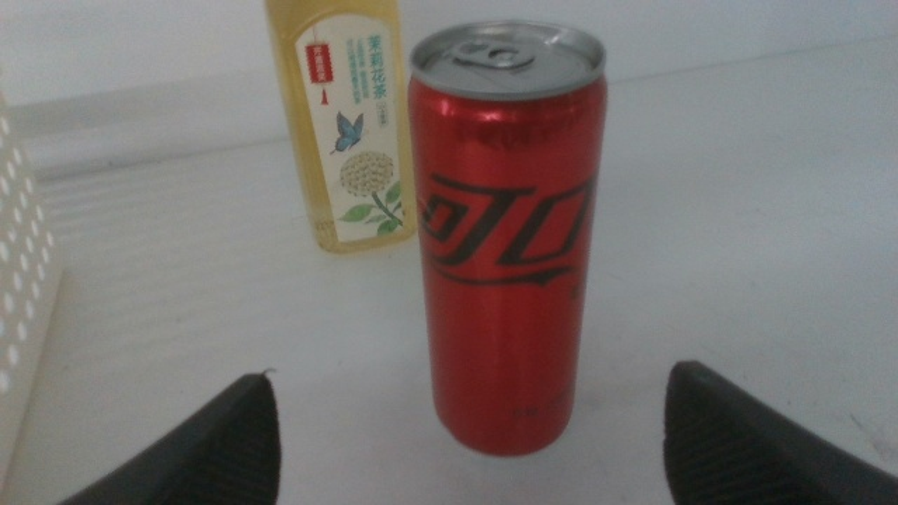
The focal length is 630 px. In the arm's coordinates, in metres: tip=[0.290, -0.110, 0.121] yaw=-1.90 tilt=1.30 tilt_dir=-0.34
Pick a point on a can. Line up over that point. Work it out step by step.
Can: pixel (508, 230)
Going straight down, the gripper lands: below the image
Error right in the image ≈ 0.013 m
Error up in the image ≈ 0.069 m
Image right, in the arm's axes = (cos(yaw), sin(yaw)) = (cos(-1.90), sin(-1.90)) = (-0.323, -0.946)
Image up, in the arm's axes = (-sin(yaw), cos(yaw)) = (0.946, -0.323)
Move = error right × image right + error up × image up = 0.013 × (-0.323, -0.946) + 0.069 × (0.946, -0.323) = (0.061, -0.035) m
Goal = tip + move = (0.290, -0.110) + (0.061, -0.035) = (0.351, -0.145) m
Distance to move = √(0.061² + (-0.035)²) = 0.070 m
Lined up already (within 0.02 m)? 0.070 ≥ 0.02, so no
